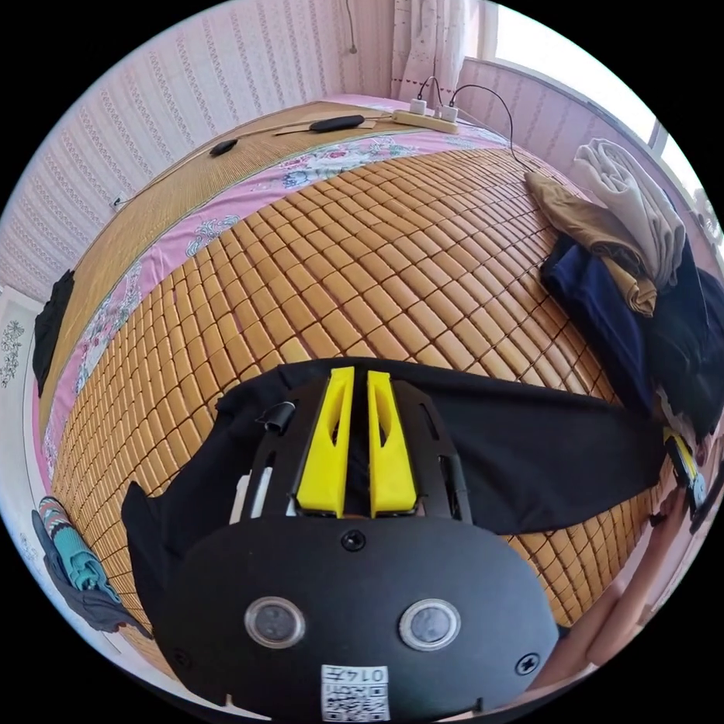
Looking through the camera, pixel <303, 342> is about 23.6 cm away.
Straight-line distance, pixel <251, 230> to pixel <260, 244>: 5.5 cm.
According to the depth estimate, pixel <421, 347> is 22.7 cm from the camera.
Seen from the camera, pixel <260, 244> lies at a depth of 29.7 cm.
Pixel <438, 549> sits 4.1 cm from the camera.
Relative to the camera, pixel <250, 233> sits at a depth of 31.0 cm.
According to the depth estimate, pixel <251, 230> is 31.3 cm from the camera.
